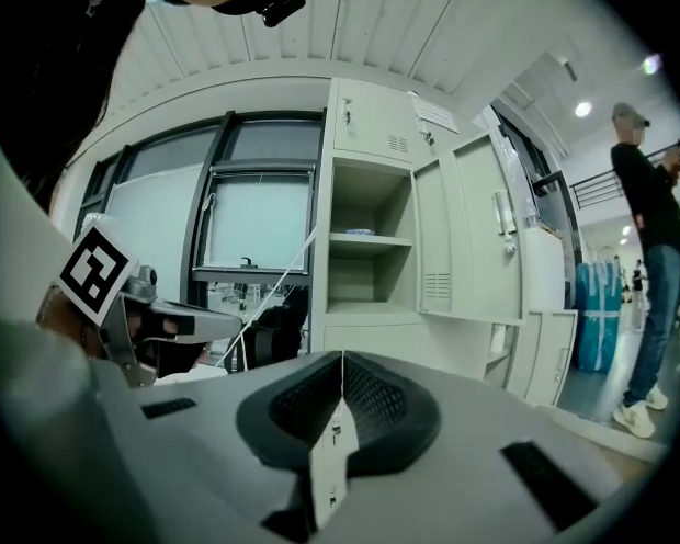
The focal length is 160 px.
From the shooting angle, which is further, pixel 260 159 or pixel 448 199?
pixel 260 159

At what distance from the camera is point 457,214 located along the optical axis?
0.321 metres

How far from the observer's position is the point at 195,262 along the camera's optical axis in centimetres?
95.2

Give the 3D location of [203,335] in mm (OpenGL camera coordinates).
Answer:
(-139, -64, -135)

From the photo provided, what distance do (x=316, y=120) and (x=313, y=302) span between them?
67.72 inches

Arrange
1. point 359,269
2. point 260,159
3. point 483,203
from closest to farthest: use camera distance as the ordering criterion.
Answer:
1. point 483,203
2. point 359,269
3. point 260,159

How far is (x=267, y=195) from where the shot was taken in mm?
1115

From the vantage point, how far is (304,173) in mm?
1110

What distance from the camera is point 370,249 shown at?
0.599 meters

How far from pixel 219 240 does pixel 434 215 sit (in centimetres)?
131.8

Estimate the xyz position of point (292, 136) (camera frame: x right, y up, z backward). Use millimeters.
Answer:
(-429, 1201, -1195)

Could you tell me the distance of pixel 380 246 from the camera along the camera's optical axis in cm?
52.8

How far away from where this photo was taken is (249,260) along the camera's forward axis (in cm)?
105.9

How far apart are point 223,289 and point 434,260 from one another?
1.352 meters

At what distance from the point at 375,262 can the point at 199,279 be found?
117.3cm

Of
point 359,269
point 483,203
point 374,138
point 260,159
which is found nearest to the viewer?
point 483,203

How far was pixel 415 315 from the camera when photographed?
407 mm

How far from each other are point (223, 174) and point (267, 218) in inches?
20.93

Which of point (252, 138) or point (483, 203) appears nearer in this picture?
point (483, 203)

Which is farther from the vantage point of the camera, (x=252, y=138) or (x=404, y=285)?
(x=252, y=138)

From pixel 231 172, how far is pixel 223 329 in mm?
1390

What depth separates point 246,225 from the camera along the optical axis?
1086 mm

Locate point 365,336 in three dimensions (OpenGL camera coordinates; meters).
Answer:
(0.062, -0.155, -0.383)
